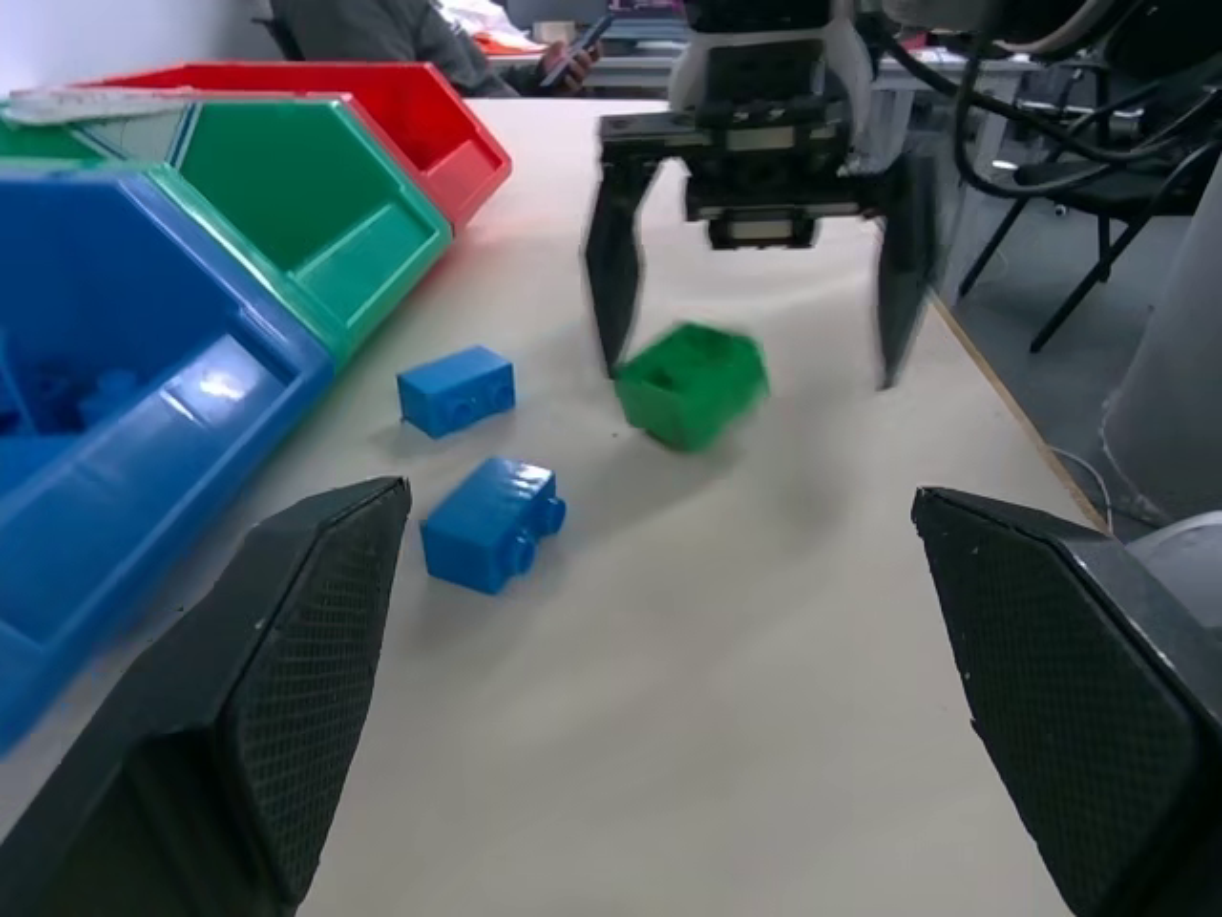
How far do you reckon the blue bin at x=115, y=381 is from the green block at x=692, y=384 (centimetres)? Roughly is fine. 16
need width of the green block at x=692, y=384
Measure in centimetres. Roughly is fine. 5
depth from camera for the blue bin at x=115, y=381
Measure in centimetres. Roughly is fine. 20
